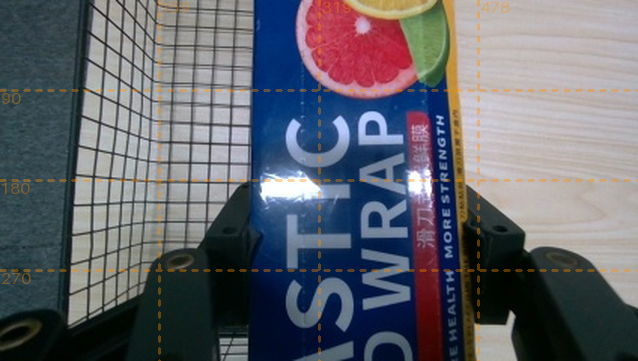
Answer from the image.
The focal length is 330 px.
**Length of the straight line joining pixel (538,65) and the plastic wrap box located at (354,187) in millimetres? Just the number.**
242

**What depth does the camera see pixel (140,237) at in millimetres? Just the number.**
207

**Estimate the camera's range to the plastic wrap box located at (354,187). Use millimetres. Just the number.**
77

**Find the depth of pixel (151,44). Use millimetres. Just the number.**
213

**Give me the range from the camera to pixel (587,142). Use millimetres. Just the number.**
242

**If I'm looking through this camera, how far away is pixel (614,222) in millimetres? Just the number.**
241

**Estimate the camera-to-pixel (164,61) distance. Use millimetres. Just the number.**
215

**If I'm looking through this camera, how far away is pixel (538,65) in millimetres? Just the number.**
241

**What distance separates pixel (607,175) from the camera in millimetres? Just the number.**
242

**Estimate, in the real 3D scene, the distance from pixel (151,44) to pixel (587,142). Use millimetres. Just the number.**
318

